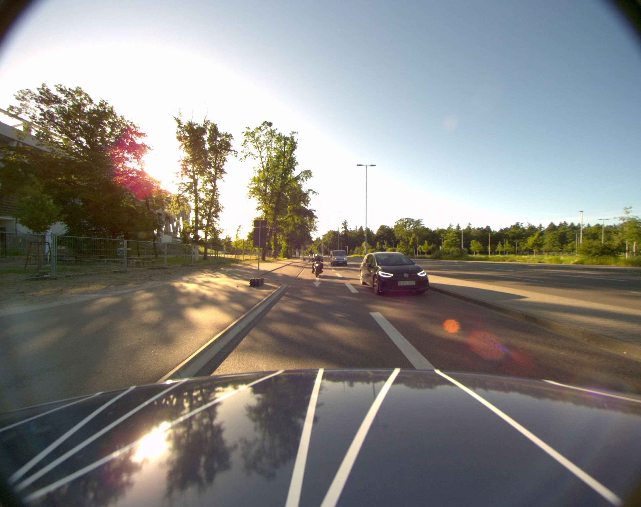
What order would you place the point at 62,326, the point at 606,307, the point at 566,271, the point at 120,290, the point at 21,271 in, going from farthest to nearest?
the point at 566,271, the point at 21,271, the point at 120,290, the point at 606,307, the point at 62,326

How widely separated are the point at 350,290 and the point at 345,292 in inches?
27.4

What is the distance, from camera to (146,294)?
828 centimetres

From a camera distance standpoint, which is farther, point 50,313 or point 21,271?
point 21,271

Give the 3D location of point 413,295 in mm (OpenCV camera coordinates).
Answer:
(3429, 1482, 8410)

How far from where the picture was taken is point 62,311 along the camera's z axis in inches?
230

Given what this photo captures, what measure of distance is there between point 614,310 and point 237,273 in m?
17.6

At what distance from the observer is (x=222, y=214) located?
3010 centimetres

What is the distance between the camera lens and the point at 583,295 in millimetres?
7773

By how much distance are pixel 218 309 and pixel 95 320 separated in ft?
8.43

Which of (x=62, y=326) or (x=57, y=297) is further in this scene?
(x=57, y=297)

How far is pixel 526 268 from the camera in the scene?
19.4m

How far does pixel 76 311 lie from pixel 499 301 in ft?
37.7

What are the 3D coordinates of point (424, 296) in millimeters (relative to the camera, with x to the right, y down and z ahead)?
(3775, 1478, 8277)

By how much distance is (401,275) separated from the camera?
781 cm

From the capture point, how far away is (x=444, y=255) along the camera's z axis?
146 feet

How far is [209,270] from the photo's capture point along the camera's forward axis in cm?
1749

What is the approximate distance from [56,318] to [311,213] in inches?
1709

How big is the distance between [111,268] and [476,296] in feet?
76.3

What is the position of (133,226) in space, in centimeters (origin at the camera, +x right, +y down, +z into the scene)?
(-2375, -369, 2841)

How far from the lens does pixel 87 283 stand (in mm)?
9917

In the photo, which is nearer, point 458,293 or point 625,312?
point 625,312

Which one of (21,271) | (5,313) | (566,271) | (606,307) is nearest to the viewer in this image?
(5,313)
